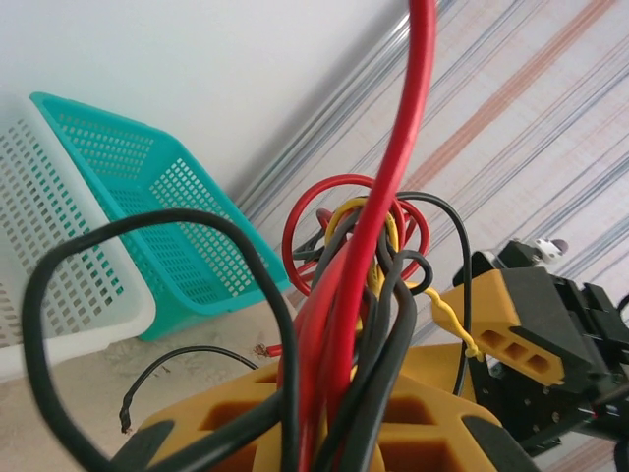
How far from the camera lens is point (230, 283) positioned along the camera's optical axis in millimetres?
609

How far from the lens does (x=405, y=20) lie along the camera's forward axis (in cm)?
78.2

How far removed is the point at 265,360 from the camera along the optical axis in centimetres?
58.0

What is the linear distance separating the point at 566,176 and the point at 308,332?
0.744 meters

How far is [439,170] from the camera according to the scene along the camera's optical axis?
2.468 ft

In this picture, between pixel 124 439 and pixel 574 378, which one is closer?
pixel 574 378

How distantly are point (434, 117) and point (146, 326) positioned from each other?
0.669 meters

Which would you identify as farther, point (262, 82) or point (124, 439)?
point (262, 82)

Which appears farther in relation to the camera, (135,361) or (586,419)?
(135,361)

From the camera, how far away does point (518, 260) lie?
0.882 ft

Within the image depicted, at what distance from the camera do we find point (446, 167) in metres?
0.747

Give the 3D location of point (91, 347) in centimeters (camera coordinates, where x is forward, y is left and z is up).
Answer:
(26.4, 15.2, -7.9)

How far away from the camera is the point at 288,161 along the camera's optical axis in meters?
0.887

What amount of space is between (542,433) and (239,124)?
742mm

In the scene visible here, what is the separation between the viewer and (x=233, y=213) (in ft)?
2.051

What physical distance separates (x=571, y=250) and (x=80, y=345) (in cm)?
71.2

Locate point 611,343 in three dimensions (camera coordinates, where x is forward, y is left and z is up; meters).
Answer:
(0.191, -0.152, -0.055)
